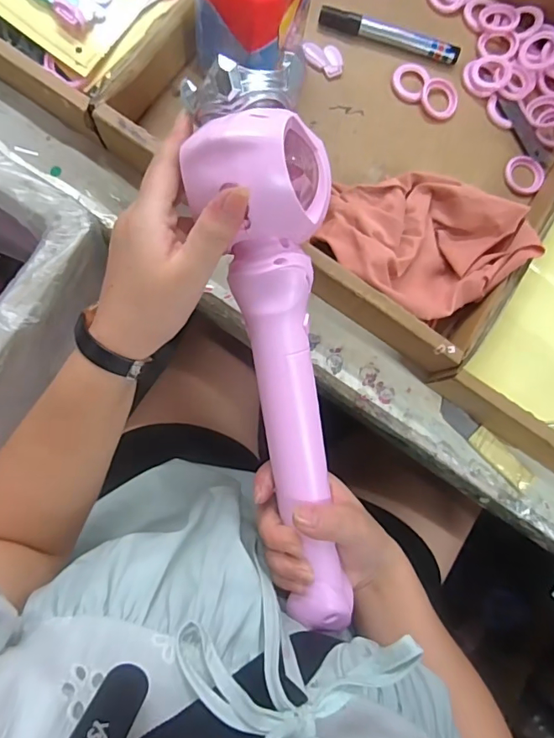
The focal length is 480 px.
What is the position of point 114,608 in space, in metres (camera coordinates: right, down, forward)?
(-0.085, 0.126, 0.253)

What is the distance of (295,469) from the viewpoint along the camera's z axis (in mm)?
319

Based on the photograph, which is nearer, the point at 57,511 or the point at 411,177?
the point at 57,511

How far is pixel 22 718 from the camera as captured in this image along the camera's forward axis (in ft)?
0.613

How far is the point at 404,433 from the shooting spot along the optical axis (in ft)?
1.376

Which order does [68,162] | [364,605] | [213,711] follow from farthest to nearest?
[68,162]
[364,605]
[213,711]

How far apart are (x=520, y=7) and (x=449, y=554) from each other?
58.1cm

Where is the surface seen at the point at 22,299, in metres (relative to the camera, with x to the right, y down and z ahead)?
(-0.195, -0.053, 0.368)

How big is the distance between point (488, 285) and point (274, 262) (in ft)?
0.663

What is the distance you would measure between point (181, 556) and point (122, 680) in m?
0.115

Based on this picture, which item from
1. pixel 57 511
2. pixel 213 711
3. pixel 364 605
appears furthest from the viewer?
pixel 364 605

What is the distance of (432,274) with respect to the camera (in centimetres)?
42.1

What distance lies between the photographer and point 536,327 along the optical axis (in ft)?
1.400

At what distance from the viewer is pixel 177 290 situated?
26.8cm

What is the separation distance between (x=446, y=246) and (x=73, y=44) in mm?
349

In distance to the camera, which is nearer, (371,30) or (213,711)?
(213,711)

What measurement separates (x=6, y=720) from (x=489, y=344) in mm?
419

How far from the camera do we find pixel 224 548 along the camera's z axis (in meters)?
0.313

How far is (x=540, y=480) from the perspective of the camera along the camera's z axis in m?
0.421

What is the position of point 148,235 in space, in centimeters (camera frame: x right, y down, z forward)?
(-7.0, -7.3, 26.2)

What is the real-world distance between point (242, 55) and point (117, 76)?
9.8 centimetres

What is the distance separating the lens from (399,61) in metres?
0.452

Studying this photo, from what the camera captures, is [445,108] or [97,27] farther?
[445,108]
